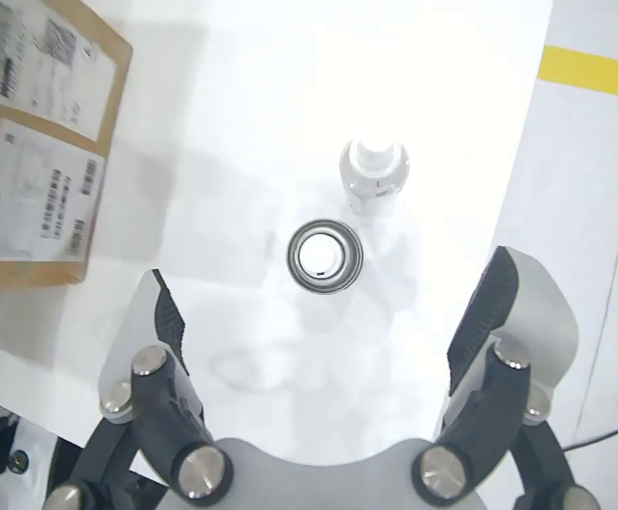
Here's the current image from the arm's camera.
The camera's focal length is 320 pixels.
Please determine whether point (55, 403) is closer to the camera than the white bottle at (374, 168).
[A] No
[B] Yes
A
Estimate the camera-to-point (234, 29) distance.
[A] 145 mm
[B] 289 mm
B
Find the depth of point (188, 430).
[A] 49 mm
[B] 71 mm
B
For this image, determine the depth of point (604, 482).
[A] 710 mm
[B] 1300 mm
A
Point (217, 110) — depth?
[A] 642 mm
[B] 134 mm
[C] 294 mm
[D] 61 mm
C
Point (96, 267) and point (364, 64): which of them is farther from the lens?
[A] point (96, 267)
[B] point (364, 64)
A
